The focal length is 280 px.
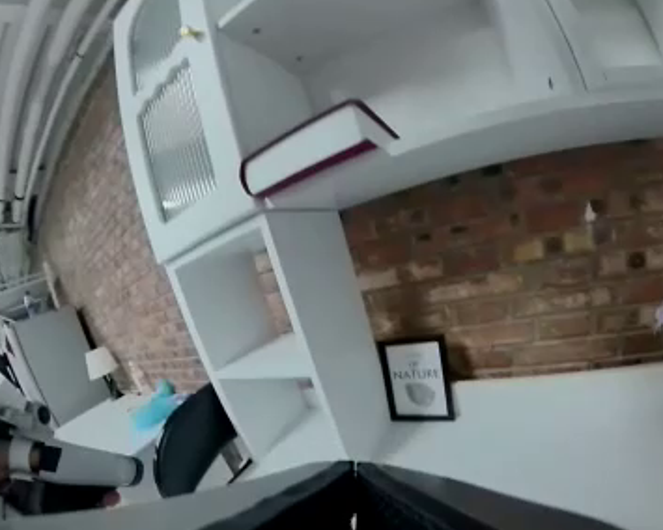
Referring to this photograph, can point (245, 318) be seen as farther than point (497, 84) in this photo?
Yes

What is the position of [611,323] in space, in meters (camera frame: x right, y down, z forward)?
(0.578, 0.092, 0.418)

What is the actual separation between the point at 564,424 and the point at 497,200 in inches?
18.25

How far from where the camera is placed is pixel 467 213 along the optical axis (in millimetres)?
545

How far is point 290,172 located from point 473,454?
0.551 m

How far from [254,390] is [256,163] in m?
0.507

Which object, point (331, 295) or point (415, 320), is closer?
point (331, 295)

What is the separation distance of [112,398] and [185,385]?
3.137ft

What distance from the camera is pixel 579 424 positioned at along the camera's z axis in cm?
36.0

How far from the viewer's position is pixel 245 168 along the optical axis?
0.368m

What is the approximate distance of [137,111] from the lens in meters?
0.491

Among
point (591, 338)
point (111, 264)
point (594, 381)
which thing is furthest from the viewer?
point (111, 264)

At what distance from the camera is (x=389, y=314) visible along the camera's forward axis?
66.2cm

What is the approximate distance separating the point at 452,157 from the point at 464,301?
0.329 meters

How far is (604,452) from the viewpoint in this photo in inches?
10.94

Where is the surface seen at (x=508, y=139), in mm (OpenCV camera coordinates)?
(217, -168, 314)

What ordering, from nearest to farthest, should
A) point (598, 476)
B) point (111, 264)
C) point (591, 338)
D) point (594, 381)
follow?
point (598, 476) < point (594, 381) < point (591, 338) < point (111, 264)

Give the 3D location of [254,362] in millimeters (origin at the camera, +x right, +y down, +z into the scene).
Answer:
(-157, 192, 535)

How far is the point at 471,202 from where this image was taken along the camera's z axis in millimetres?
539

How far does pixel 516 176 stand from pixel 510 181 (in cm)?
1.6

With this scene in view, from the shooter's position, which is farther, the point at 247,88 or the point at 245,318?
the point at 245,318

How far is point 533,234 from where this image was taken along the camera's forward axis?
0.487 metres

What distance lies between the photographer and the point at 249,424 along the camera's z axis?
57.2 centimetres
